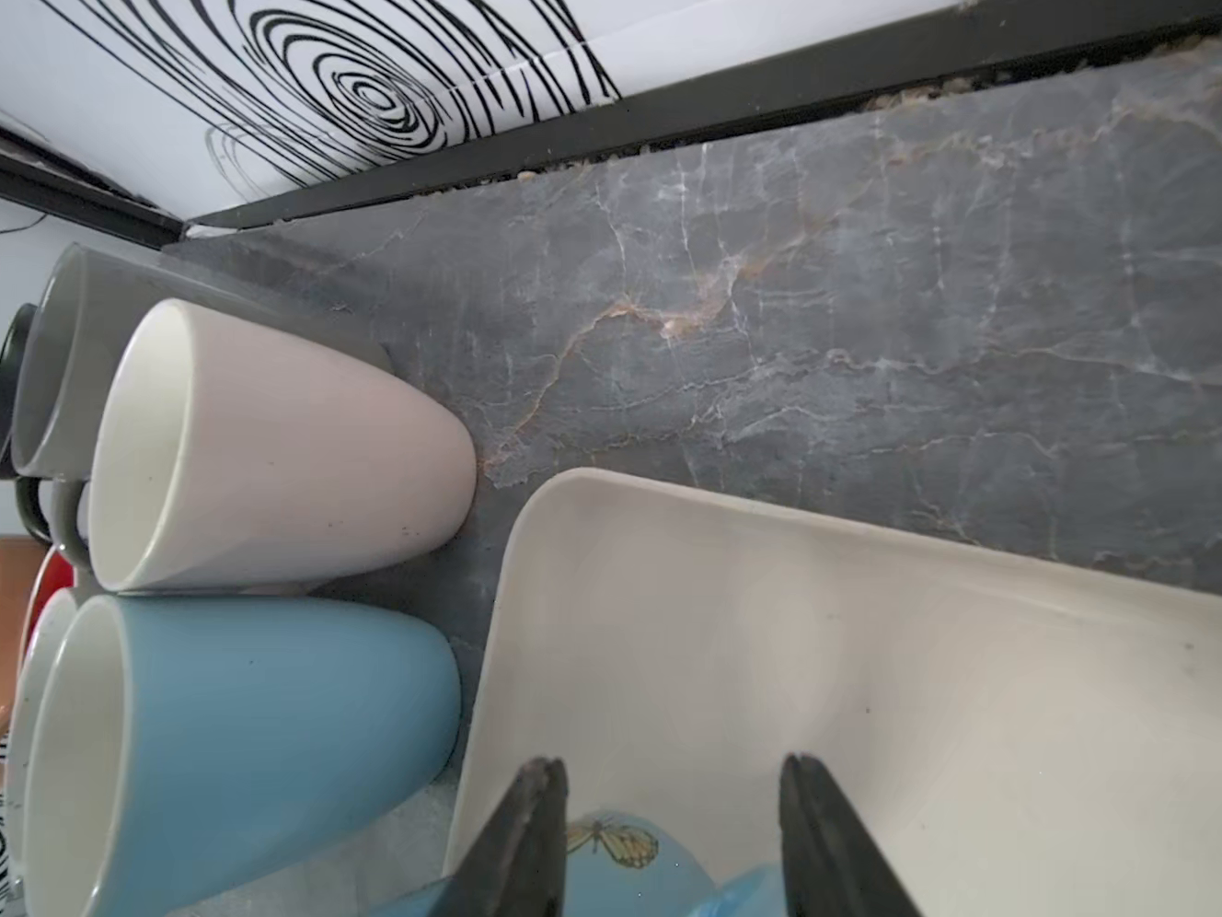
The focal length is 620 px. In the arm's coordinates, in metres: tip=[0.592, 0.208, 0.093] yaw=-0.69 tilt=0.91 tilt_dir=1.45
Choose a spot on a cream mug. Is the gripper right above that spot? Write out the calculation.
Cream mug: pixel (268, 452)
Where the gripper would land: (831, 722)
Offset right in the image ≈ -0.129 m
Offset up in the image ≈ 0.066 m
Image right, in the arm's axes = (cos(yaw), sin(yaw)) = (cos(-0.69), sin(-0.69)) = (0.771, -0.637)
Image up, in the arm's axes = (-sin(yaw), cos(yaw)) = (0.637, 0.771)
Move = offset right · image right + offset up · image up = -0.129 · (0.771, -0.637) + 0.066 · (0.637, 0.771) = (-0.057, 0.133) m
Target = tip + move = (0.592, 0.208) + (-0.057, 0.133) = (0.535, 0.341) m
Distance to move = √((-0.057)² + 0.133²) = 0.145 m
Lined up (within 0.02 m)? 0.145 ≥ 0.02, so no
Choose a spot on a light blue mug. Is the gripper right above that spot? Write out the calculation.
Light blue mug: pixel (240, 749)
Where the gripper would land: (831, 722)
Offset right in the image ≈ -0.136 m
Offset up in the image ≈ -0.008 m
Image right, in the arm's axes = (cos(yaw), sin(yaw)) = (cos(-0.69), sin(-0.69)) = (0.771, -0.637)
Image up, in the arm's axes = (-sin(yaw), cos(yaw)) = (0.637, 0.771)
Move = offset right · image right + offset up · image up = -0.136 · (0.771, -0.637) + (-0.008) · (0.637, 0.771) = (-0.110, 0.080) m
Target = tip + move = (0.592, 0.208) + (-0.110, 0.080) = (0.482, 0.288) m
Distance to move = √((-0.110)² + 0.080²) = 0.136 m
Lined up (within 0.02 m)? 0.136 ≥ 0.02, so no
